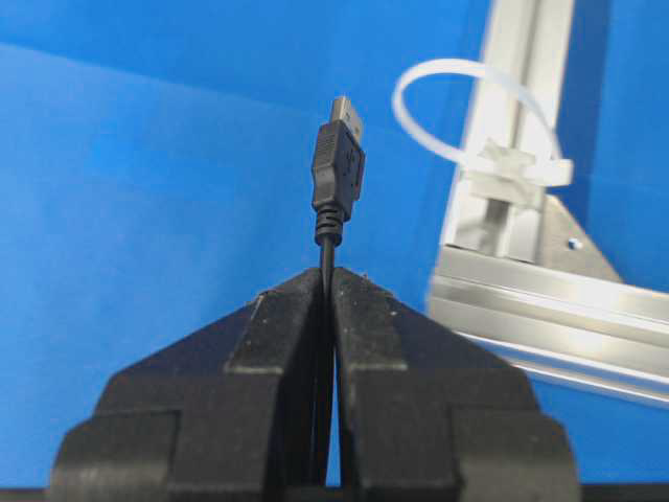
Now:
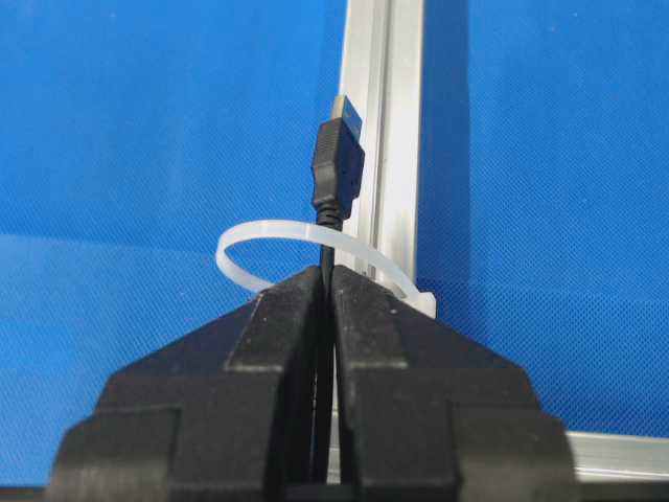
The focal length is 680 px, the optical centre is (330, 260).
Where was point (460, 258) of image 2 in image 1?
[584, 156]
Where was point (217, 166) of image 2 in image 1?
[371, 52]
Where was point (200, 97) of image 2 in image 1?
out of view
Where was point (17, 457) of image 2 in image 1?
[183, 265]
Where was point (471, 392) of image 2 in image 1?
on the gripper
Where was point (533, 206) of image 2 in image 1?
[658, 120]
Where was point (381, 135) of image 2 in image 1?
[529, 33]
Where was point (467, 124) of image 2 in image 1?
[604, 42]
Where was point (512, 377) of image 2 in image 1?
on the gripper
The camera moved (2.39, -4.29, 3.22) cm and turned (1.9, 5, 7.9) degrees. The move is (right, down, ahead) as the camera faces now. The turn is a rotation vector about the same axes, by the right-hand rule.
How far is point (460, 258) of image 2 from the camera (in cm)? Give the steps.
Same point in image 1: (584, 156)
Lens distortion: small
With the camera's turn undone = (584, 156) rotated by (-1.9, -5, -7.9) degrees = (503, 153)
Shift in y = 153 - 258 = -105 px
Pixels from centre = 153 - 260 = -107 px
Depth = (focal length · move down - pixels from centre · move ahead) / shift = (680 · (-4.29) - (-107) · 3.22) / (-105) = (-2917.2 - (-344.54)) / (-105) = -2572.66 / (-105) = 24.5 cm
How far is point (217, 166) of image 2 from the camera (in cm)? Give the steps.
Same point in image 1: (371, 52)
Lens distortion: small
With the camera's turn undone = (371, 52) rotated by (-1.9, -5, -7.9) degrees = (285, 77)
Shift in y = 77 - 166 = -89 px
Pixels from centre = 77 - 260 = -183 px
Depth = (focal length · move down - pixels from centre · move ahead) / shift = (680 · (-4.29) - (-183) · 3.22) / (-89) = (-2917.2 - (-589.26)) / (-89) = -2327.94 / (-89) = 26.2 cm
